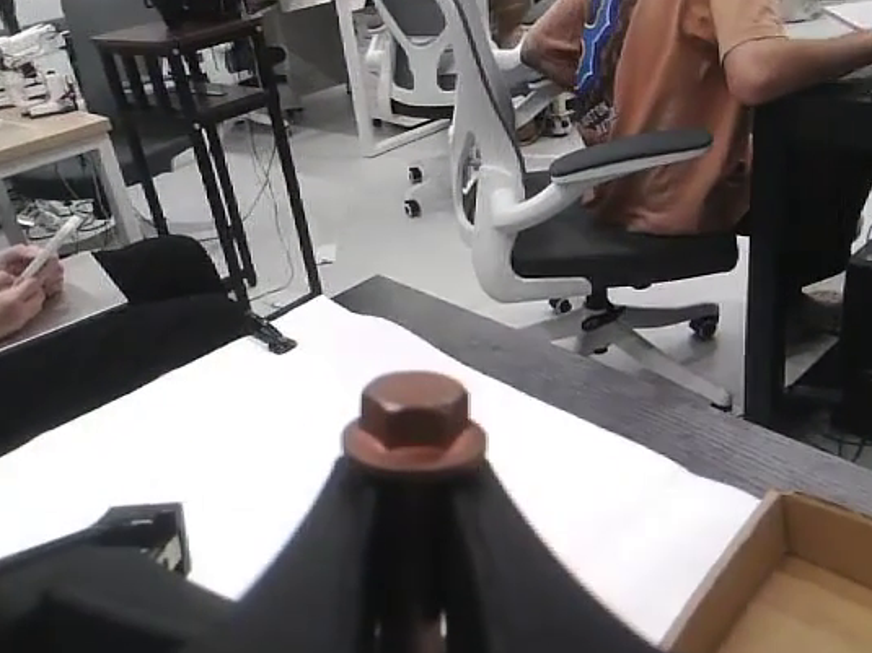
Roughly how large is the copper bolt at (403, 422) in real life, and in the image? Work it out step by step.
Physical span: about 1.7 cm
Endpoints: (354, 422), (473, 422)
Apparent span = 473 - 354 = 119 px
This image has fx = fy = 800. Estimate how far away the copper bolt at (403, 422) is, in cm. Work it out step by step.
Depth = focal length * physical span / apparent span = 800 * 1.7 / 119 = 11.4 cm
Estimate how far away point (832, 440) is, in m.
1.554
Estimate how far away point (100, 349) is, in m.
1.153
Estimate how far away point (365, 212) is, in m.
3.095
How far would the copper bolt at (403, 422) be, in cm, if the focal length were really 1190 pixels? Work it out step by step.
Depth = focal length * physical span / apparent span = 1190 * 1.7 / 119 = 17.0 cm
